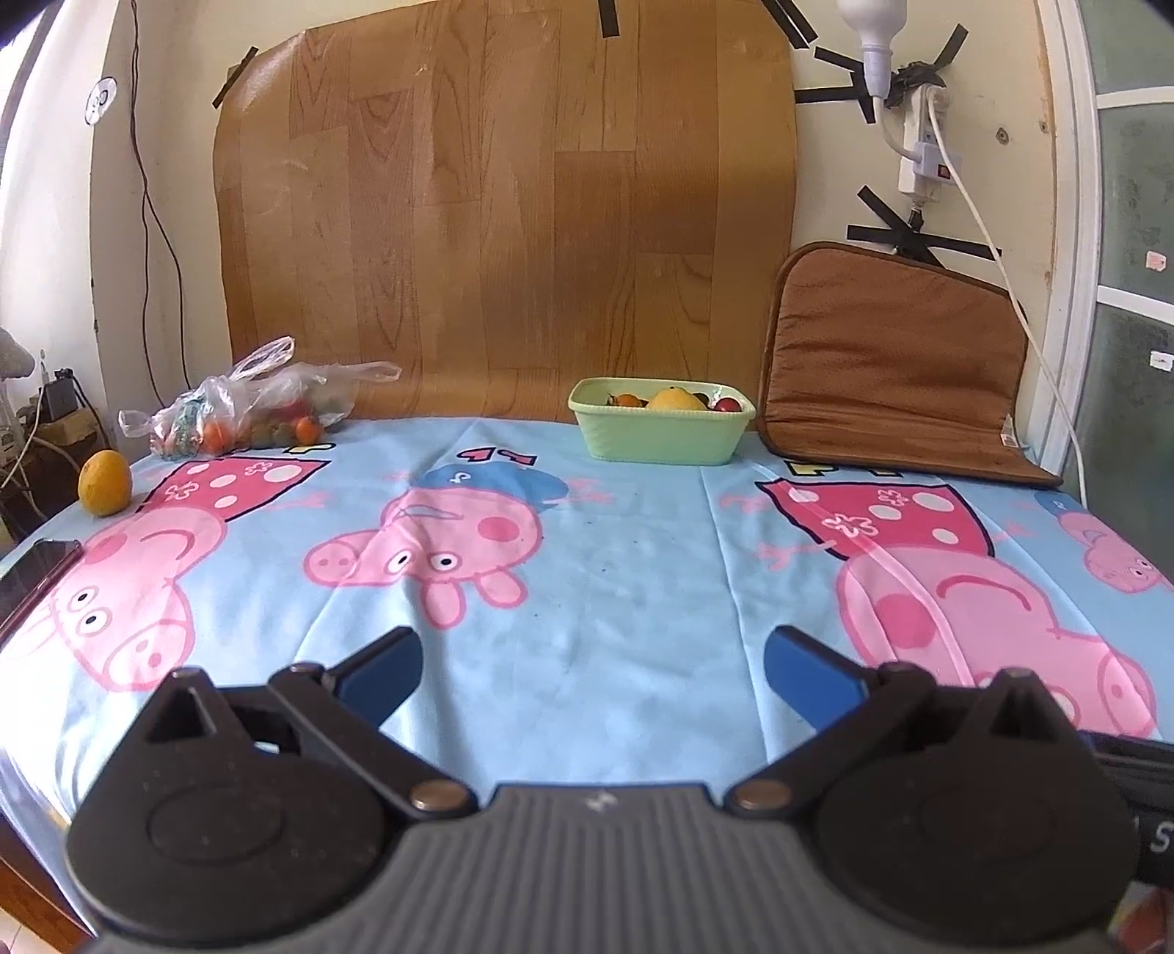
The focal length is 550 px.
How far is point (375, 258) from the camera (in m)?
0.590
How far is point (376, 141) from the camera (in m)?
0.516
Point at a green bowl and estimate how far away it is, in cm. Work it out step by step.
Pixel: (663, 433)
Opposite edges: (574, 416), (747, 425)
Apparent size = √((747 - 574)² + (425 - 416)²) = 173 px
Physical size ≈ 15.5 cm
Depth = focal length · physical size / apparent size = 550 · 15.5 / 173 = 49.3 cm
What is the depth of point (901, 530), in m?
0.374
